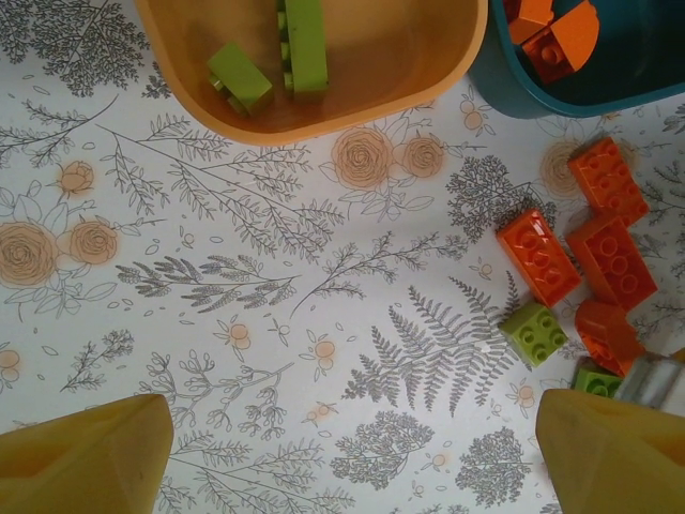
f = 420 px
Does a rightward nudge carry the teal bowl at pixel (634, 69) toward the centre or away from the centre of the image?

away from the centre

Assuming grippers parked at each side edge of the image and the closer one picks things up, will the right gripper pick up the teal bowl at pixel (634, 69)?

yes

